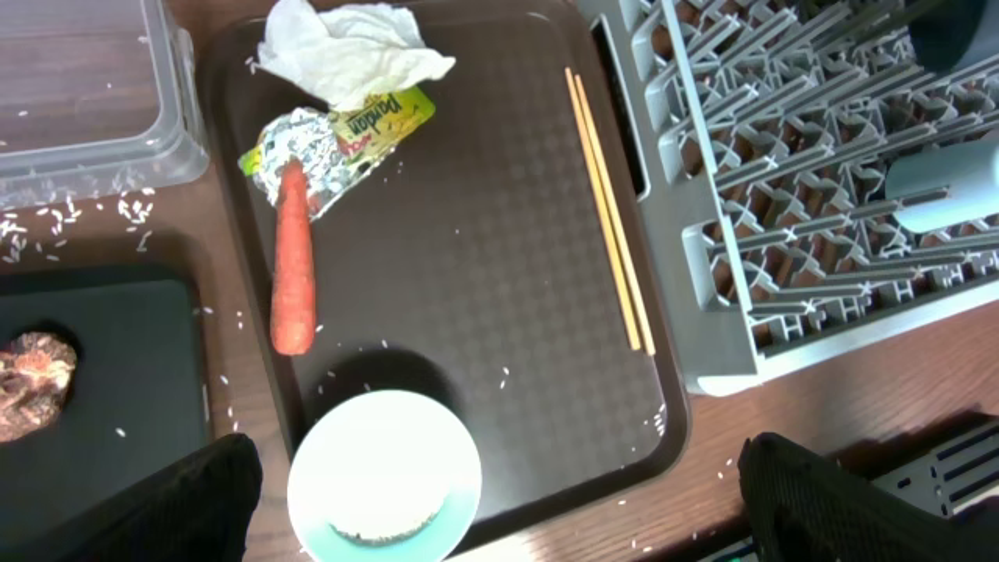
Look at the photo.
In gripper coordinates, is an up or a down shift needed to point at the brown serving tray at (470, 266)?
Down

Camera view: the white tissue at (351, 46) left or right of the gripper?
Left

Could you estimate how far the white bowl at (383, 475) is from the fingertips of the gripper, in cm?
28.7 centimeters

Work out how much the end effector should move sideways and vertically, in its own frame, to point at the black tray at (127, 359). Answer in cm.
Left: 24.6 centimeters, then down: 11.8 centimeters

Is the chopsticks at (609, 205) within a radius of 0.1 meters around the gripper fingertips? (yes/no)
No

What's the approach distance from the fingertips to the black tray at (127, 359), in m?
0.200 meters

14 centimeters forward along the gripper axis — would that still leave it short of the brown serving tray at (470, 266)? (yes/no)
Yes

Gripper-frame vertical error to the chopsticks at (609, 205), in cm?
Down: 5.5 centimeters

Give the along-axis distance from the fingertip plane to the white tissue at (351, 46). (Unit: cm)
32.4 centimeters

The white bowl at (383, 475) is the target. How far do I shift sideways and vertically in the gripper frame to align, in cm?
Left: 8.3 centimeters, then down: 20.3 centimeters

